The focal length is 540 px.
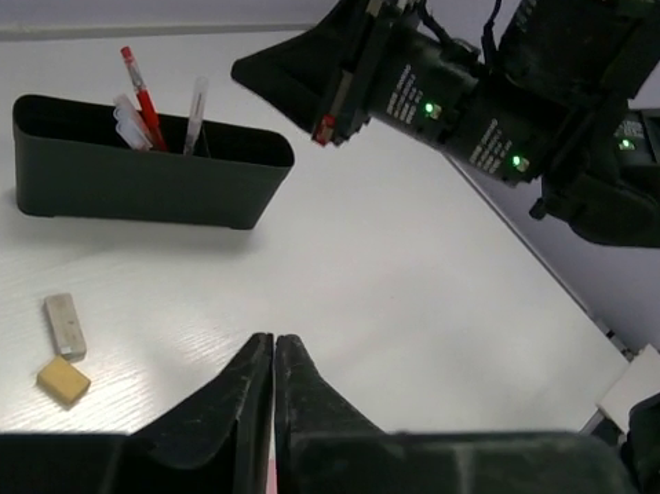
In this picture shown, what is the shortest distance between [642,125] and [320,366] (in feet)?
1.043

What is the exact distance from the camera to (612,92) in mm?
281

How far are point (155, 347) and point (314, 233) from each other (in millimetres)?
237

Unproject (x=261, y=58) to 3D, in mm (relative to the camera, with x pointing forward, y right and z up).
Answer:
(364, -46, 125)

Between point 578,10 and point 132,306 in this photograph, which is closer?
point 578,10

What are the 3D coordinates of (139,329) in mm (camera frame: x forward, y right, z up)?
(441, -160, -70)

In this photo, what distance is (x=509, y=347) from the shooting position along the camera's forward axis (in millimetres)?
645

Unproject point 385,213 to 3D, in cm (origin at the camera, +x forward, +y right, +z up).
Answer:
(69.0, 6.8, 4.1)

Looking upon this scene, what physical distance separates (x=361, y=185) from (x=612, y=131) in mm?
426

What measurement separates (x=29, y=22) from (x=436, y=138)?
0.553 m

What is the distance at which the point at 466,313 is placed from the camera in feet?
2.125

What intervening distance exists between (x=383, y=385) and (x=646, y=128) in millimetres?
316

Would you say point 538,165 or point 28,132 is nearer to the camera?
point 538,165

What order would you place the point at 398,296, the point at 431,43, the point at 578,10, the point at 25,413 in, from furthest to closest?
the point at 398,296 > the point at 25,413 > the point at 431,43 > the point at 578,10

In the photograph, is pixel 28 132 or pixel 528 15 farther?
pixel 28 132

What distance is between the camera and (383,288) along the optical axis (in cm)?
60.8

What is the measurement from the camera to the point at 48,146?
0.401 meters

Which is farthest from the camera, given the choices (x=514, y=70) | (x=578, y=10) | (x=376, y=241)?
(x=376, y=241)

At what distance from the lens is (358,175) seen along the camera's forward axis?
71.3 centimetres

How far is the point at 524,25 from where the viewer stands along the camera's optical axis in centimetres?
27.5

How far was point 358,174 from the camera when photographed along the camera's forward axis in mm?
715

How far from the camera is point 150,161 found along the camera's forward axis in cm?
44.3

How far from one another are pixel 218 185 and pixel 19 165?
0.536 ft
